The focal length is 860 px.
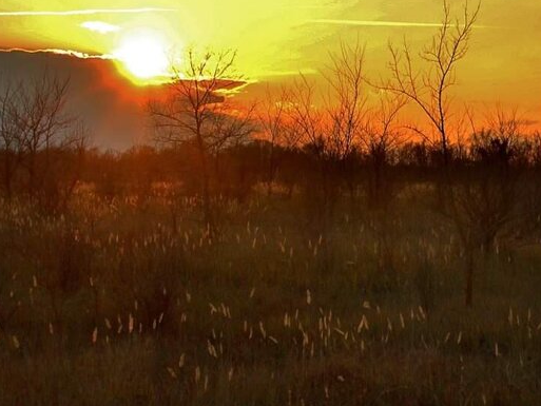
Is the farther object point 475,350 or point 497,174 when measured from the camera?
point 497,174

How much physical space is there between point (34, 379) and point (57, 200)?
1484cm

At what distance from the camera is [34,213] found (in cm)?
2064

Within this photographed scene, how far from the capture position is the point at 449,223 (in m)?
18.9

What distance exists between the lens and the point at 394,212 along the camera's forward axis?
2124cm

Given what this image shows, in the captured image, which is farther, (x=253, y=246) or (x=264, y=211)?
(x=264, y=211)

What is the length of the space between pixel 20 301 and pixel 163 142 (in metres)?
10.1

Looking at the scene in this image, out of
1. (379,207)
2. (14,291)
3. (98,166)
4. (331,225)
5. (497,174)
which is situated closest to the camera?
(14,291)

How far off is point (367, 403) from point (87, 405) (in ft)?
7.19

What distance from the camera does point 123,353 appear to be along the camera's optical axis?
8620 mm

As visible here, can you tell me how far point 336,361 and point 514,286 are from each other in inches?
193

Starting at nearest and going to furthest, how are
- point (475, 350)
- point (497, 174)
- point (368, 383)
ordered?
point (368, 383), point (475, 350), point (497, 174)

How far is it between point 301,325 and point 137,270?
397 centimetres

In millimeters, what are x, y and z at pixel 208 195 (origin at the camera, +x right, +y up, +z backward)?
(-1351, 175, -19748)

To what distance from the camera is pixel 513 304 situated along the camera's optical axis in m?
10.6

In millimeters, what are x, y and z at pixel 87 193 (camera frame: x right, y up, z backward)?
(-5969, 351, -29901)

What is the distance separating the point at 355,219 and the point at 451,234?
4059 millimetres

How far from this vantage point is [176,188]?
32.3 m

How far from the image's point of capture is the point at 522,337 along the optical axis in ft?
29.5

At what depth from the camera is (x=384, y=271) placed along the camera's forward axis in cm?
1291

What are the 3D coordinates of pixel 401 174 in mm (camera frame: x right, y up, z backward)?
(5455, 1169, -35748)

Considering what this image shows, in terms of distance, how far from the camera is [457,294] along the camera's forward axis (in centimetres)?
1153

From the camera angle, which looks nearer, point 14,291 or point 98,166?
point 14,291
